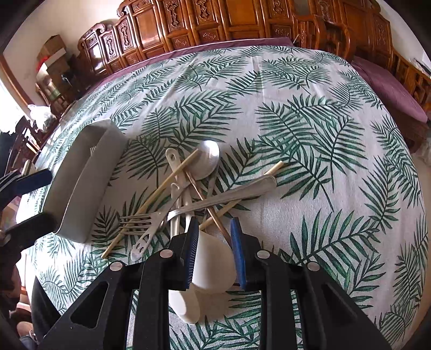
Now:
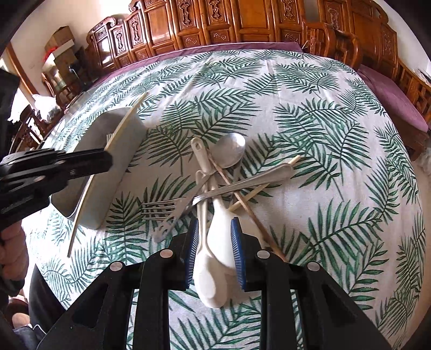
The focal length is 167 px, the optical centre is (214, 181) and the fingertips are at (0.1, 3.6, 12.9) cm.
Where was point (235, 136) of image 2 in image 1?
[211, 144]
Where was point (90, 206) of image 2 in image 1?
[77, 219]
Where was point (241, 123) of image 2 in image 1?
[220, 128]
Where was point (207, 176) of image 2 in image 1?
[181, 189]
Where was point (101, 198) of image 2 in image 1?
[87, 211]
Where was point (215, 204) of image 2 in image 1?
[187, 221]
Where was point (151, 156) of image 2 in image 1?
[130, 169]
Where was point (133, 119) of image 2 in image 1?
[113, 131]
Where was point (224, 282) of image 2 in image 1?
[196, 300]
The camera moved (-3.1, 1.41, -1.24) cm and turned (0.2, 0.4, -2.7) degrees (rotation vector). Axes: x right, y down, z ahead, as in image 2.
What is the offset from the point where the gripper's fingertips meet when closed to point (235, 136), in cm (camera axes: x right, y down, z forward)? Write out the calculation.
Same point in image 1: (211, 144)
Lens distortion: small
Corrected for the turn = (211, 144) rotated by (-0.2, -0.4, 2.7) degrees = (212, 144)
Parallax in x = 212 - 235 = -23 px
Pixels from centre = 212 - 214 = -2 px
Depth = (focal length * move right - pixels from centre * move ahead) / parallax = (167 * (-3.1) - (-2) * (-1.24)) / (-23) = (-517.7 - 2.48) / (-23) = -520.18 / (-23) = 22.6 cm
Right of the camera: about 2.9 cm
Down from the camera: about -6.3 cm
From the fingertips = (right, down, depth) - fingertips = (2.9, -6.3, 22.6) - (0.1, 3.6, 12.9) = (2.8, -9.9, 9.7) cm
Between the fingers? no
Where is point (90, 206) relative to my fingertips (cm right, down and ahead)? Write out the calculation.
Same point in image 1: (77, 219)
Lens distortion: too large to triangulate
Estimated depth: about 17.5 cm
Right of the camera: about -16.7 cm
Down from the camera: about 3.4 cm
From the fingertips = (right, down, depth) - fingertips = (-16.7, 3.4, 17.5) - (0.1, 3.6, 12.9) = (-16.8, -0.2, 4.6) cm
Between the fingers? no
